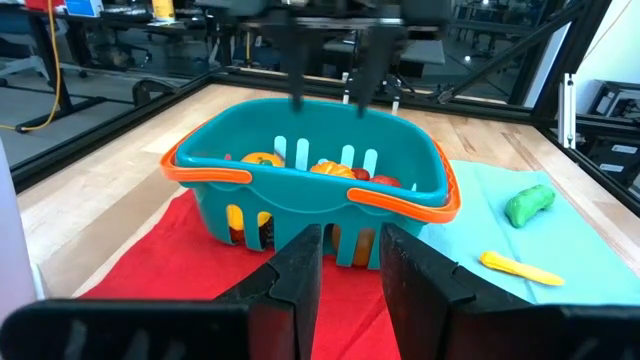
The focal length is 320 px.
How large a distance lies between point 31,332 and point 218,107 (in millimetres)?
626

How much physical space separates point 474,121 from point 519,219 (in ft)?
1.250

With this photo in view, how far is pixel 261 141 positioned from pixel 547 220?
351mm

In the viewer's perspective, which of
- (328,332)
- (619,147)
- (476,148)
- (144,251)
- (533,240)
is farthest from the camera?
(619,147)

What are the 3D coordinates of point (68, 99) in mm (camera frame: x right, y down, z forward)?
(-2097, -693, 2638)

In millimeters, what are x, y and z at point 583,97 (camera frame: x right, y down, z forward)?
(2705, -895, 3326)

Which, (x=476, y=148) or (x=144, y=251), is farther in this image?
(x=476, y=148)

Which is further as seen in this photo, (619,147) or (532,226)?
(619,147)

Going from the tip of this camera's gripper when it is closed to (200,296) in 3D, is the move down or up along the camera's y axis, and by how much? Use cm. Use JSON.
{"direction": "down", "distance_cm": 6.8}

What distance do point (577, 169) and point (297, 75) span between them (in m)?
0.505

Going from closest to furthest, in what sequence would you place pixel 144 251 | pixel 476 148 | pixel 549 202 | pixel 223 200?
1. pixel 223 200
2. pixel 144 251
3. pixel 549 202
4. pixel 476 148

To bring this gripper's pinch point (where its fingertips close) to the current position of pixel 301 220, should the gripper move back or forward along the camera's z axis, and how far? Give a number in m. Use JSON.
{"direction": "forward", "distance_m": 0.136}

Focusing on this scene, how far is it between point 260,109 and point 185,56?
3668 mm

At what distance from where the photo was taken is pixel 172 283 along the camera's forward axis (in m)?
0.257

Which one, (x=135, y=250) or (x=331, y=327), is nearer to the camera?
(x=331, y=327)

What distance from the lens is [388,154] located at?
36.1 centimetres

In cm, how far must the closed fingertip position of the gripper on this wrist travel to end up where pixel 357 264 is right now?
17.9

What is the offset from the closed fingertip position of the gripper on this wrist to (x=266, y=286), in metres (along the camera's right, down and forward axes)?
(-0.021, 0.001, -0.046)

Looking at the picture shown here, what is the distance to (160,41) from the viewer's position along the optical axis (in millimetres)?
3520

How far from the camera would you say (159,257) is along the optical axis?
0.279 metres

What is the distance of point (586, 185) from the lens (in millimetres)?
481

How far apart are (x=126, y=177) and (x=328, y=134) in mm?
247

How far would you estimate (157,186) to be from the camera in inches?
14.78

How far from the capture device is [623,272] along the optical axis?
0.317m

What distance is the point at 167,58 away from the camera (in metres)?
3.501

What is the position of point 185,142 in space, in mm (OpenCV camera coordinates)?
(-116, -35, 272)

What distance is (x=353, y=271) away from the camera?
0.935ft
